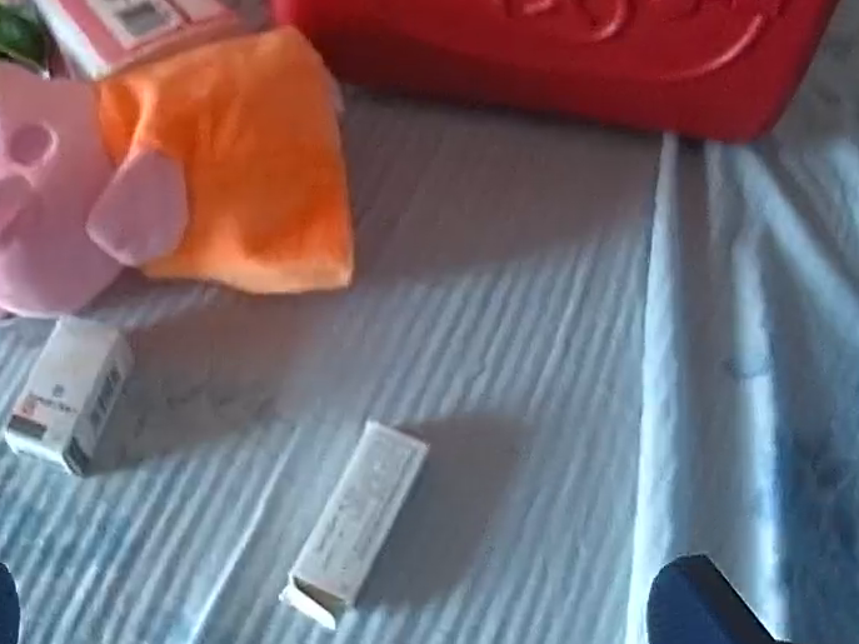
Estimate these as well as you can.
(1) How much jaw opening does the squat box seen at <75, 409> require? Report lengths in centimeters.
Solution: 3.8 centimeters.
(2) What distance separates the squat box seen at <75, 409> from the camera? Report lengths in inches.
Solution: 11.6 inches.
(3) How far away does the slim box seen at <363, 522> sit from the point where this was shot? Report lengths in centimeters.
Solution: 28.5 centimeters.
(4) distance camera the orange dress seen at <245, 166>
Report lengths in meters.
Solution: 0.295 meters.
